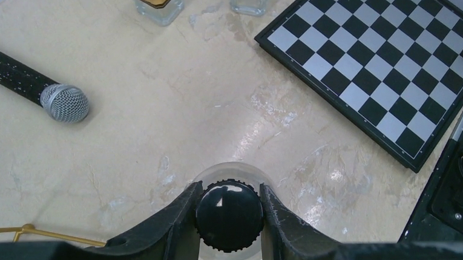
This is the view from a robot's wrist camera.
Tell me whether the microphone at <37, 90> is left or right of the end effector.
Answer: left
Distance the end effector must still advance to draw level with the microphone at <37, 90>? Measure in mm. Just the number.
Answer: 196
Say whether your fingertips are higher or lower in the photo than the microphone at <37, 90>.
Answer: lower
